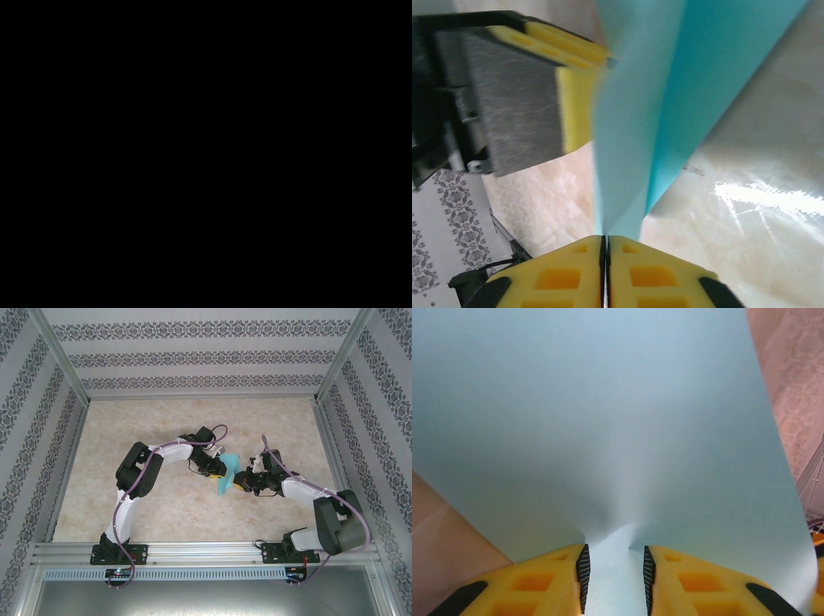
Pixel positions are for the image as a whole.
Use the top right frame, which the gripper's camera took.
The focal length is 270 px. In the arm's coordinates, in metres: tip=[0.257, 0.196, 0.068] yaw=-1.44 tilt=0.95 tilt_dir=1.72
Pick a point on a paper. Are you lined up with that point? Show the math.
Paper: pixel (659, 82)
Spot straight below the gripper: (710, 188)
Error right in the image ~ -0.028 m
Error up in the image ~ 0.045 m
Image right, in the arm's axes = (cos(yaw), sin(yaw)) = (cos(-1.44), sin(-1.44)) = (0.130, -0.991)
Image up, in the arm's axes = (-sin(yaw), cos(yaw)) = (0.991, 0.130)
Move = error right * image right + error up * image up = -0.028 * (0.130, -0.991) + 0.045 * (0.991, 0.130) = (0.041, 0.034) m
Goal = tip + move = (0.257, 0.196) + (0.041, 0.034) = (0.298, 0.230) m
Length of the move = sqrt(0.041**2 + 0.034**2) = 0.053 m
Lined up (within 0.02 m)? 0.053 >= 0.02, so no
